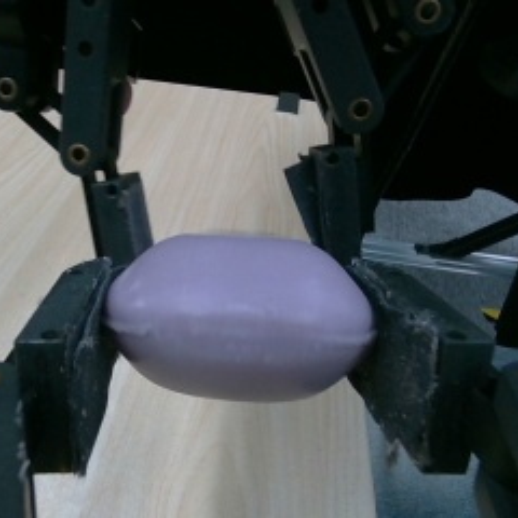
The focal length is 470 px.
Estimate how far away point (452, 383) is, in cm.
6.6
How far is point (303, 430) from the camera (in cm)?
20.6
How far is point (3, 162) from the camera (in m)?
0.354
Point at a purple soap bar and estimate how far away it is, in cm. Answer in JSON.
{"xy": [238, 316], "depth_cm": 7.6}
